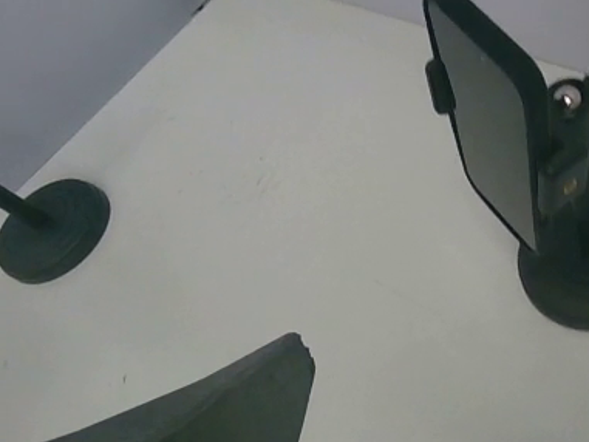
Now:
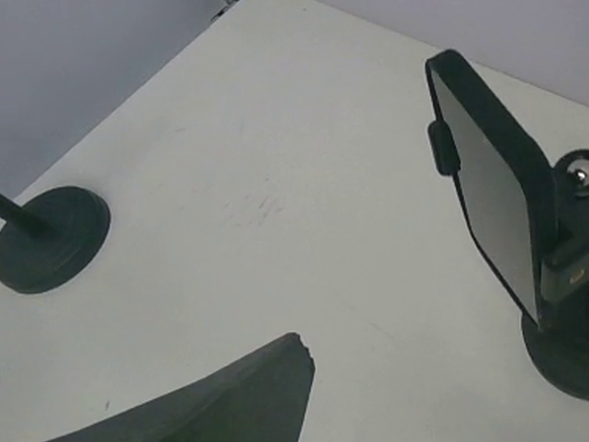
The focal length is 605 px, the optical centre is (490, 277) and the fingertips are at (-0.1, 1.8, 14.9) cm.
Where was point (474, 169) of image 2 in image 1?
[469, 100]
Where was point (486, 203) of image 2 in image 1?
[481, 137]
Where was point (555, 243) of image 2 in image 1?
[550, 153]
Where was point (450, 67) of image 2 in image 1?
out of view
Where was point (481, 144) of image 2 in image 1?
[479, 63]
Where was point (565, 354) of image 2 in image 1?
[560, 286]
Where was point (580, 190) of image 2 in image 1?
[567, 114]
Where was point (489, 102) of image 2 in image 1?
[483, 22]
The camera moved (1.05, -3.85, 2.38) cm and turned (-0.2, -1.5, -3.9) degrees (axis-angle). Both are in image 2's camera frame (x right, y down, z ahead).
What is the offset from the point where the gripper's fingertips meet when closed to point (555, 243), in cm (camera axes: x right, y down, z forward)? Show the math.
Same point in image 1: (550, 153)
Lens distortion: small
Corrected for the turn = (550, 153) rotated by (0.2, 1.5, 3.9) degrees = (574, 155)
Shift in y = 155 - 243 = -88 px
Pixels from centre = 155 - 277 = -122 px
Depth = (focal length * move down - pixels from centre * move ahead) / shift = (605 * (-3.85) - (-122) * 2.38) / (-88) = (-2329.25 - (-290.36)) / (-88) = -2038.89 / (-88) = 23.2 cm
Right of the camera = (x - centre x) * depth / focal length = (555 - 490) * 23.2 / 605 = 2.5 cm
Down from the camera = (y - centre y) * depth / focal length = (243 - 277) * 23.2 / 605 = -1.3 cm
From the fingertips = (right, down, depth) - fingertips = (2.5, -1.3, 23.2) - (-0.1, 1.8, 14.9) = (2.6, -3.1, 8.3) cm
If I closed now, would that point be between the fingertips? no
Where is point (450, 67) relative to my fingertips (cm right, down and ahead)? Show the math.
Same point in image 1: out of view, so can't triangulate
Depth: about 21.9 cm
Right of the camera = (x - centre x) * depth / focal length = (450 - 490) * 21.9 / 605 = -1.4 cm
Down from the camera = (y - centre y) * depth / focal length = (67 - 277) * 21.9 / 605 = -7.6 cm
From the fingertips = (right, down, depth) - fingertips = (-1.4, -7.6, 21.9) - (-0.1, 1.8, 14.9) = (-1.3, -9.4, 7.0) cm
If I closed now, would that point be between the fingertips? no
